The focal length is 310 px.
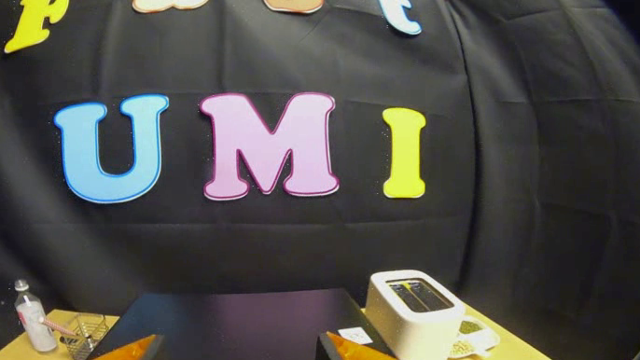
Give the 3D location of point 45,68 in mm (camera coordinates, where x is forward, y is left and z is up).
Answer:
(551, 734, 414)

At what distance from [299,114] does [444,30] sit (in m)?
0.797

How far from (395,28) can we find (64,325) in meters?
1.417

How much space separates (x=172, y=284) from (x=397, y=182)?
0.730 meters

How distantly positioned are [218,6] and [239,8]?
0.199 feet

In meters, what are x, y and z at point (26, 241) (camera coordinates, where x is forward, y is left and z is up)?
(0.509, 0.756, -0.165)

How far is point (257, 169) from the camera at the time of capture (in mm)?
776

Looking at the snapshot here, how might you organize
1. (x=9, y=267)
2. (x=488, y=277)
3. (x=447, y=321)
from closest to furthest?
(x=447, y=321) → (x=9, y=267) → (x=488, y=277)

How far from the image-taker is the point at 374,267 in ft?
2.910

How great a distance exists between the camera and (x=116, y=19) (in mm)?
623

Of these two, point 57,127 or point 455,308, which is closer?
point 455,308

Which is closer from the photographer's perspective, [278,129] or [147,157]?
[147,157]

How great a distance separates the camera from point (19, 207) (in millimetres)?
505

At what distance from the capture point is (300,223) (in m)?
0.813

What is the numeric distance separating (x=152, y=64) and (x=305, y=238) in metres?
0.683

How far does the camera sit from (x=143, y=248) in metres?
0.664

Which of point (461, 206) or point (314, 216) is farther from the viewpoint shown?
point (461, 206)

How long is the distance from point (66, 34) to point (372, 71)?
936 millimetres

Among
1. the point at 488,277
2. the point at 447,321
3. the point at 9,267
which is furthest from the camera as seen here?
the point at 488,277

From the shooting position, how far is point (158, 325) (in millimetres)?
280

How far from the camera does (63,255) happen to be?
56.0 centimetres

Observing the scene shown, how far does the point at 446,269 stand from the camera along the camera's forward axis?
1016 mm

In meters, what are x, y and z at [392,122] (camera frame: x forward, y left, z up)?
(0.911, -0.228, 0.202)
